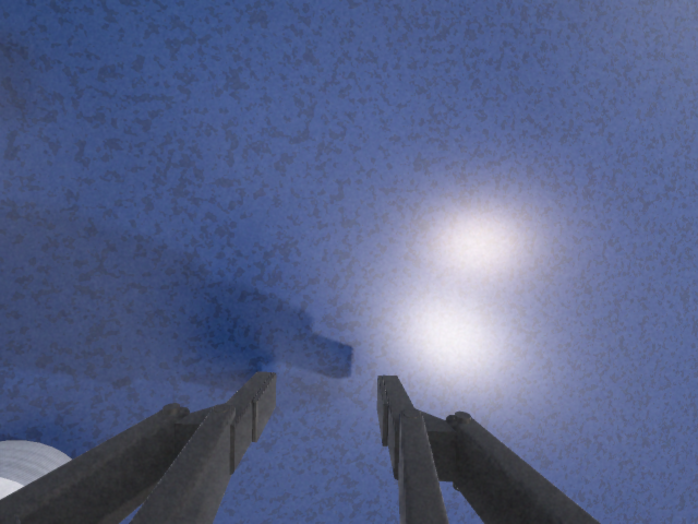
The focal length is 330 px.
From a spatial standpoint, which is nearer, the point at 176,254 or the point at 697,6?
the point at 176,254

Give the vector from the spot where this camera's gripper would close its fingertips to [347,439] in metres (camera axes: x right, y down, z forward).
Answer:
(0.009, 0.030, 0.018)

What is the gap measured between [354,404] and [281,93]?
0.14 metres

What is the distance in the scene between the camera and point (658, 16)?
0.616 feet

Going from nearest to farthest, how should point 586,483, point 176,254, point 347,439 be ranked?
point 176,254, point 347,439, point 586,483

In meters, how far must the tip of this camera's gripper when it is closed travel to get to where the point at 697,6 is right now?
0.30

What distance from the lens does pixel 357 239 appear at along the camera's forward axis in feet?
0.49

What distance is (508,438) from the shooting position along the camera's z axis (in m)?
0.18

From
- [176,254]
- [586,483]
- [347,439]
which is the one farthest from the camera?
[586,483]

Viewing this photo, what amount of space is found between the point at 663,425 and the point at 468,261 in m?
0.17

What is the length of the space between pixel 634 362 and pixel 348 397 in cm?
17.6

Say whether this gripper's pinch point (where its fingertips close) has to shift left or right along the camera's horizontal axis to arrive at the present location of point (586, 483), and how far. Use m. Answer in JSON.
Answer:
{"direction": "right", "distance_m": 0.148}

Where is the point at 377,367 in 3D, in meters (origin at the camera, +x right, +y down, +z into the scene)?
(0.014, 0.050, 0.157)

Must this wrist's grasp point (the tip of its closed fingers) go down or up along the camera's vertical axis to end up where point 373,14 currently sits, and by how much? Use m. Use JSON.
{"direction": "up", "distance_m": 0.164}

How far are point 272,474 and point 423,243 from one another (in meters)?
0.13

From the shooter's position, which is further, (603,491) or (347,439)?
(603,491)

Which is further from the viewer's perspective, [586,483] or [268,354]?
[586,483]

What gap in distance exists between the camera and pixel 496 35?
163 mm

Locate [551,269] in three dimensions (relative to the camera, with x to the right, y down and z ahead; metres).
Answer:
(0.110, 0.004, 0.178)

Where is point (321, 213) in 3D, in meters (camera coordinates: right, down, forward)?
(-0.012, -0.022, 0.146)

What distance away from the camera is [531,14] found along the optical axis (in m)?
0.17

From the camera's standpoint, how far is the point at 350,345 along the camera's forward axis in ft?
0.50

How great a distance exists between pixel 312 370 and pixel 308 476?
4.9 centimetres

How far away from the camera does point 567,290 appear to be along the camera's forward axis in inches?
7.16

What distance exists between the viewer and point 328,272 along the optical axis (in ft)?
0.49

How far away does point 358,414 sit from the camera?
0.16m

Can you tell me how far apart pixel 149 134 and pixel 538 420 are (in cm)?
23.4
